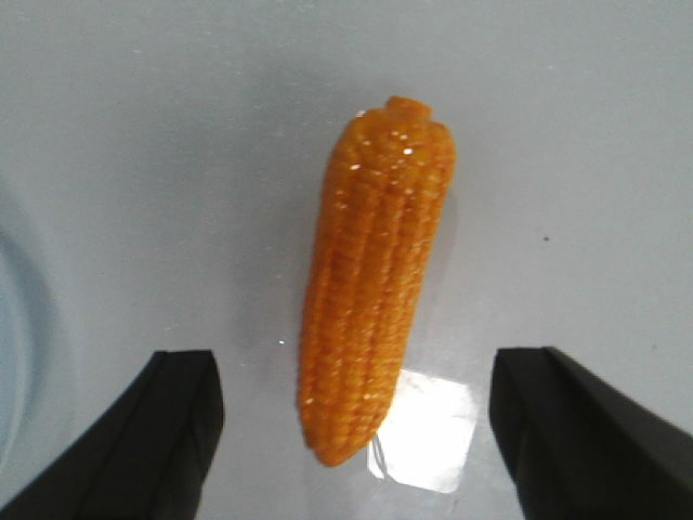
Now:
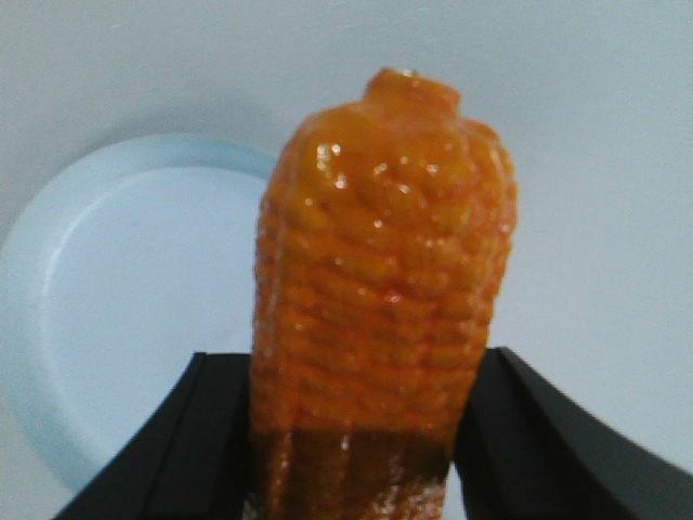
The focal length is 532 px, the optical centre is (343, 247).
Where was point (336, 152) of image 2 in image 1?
moved
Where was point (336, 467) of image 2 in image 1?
moved
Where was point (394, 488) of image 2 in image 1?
moved
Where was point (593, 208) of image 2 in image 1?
[124, 68]
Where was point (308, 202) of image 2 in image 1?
moved
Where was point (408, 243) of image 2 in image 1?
moved
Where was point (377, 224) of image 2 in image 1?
moved
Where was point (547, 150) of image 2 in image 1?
[54, 32]
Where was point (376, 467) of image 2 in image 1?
moved
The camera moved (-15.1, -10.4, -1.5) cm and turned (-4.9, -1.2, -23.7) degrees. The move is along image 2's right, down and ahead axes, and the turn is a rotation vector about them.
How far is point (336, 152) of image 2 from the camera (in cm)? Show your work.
In image 1: it moved, so can't triangulate
Estimated depth ≈ 7.8 cm
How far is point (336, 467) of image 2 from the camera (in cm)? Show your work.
In image 1: it moved, so can't triangulate
Estimated depth ≈ 8.6 cm
